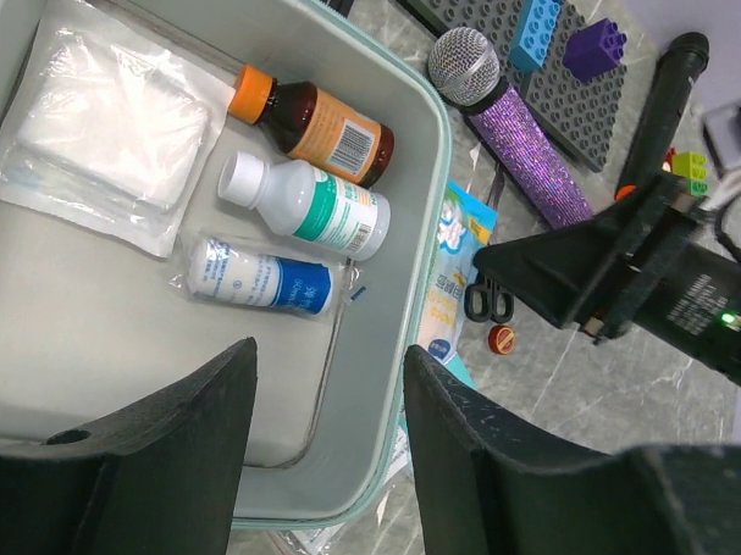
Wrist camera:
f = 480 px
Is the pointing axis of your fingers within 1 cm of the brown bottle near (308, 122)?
no
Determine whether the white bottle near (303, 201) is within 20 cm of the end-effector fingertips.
yes
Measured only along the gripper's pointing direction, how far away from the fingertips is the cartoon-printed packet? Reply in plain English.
Along where the gripper points, the separation between its tips and the cartoon-printed packet is 21.8 cm.
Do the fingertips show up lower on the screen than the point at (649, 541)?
No.
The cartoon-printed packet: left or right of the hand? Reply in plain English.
To line up with the cartoon-printed packet, the gripper must shift right.
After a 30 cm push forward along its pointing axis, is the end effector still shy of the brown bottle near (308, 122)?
no
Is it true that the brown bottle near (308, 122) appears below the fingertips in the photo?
No.
